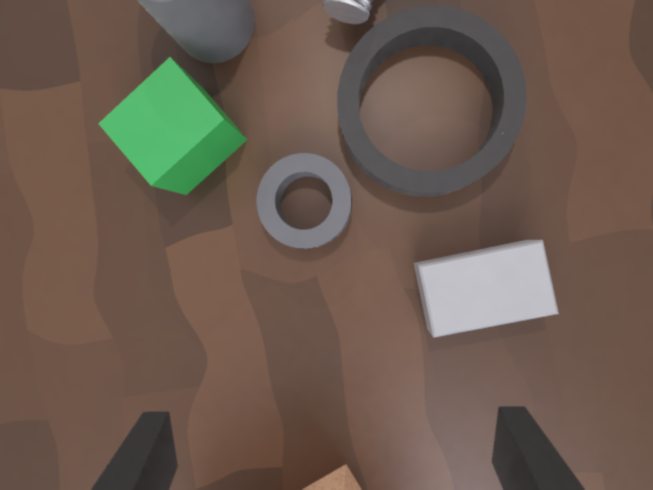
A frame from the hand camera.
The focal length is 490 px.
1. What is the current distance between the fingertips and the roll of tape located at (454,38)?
9.3 inches
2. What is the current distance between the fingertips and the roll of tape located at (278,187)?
7.4 inches
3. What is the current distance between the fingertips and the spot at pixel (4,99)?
12.4 inches
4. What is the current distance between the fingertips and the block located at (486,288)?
6.9 inches
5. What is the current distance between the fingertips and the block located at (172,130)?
7.6 inches
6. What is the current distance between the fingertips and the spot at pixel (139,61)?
10.8 inches
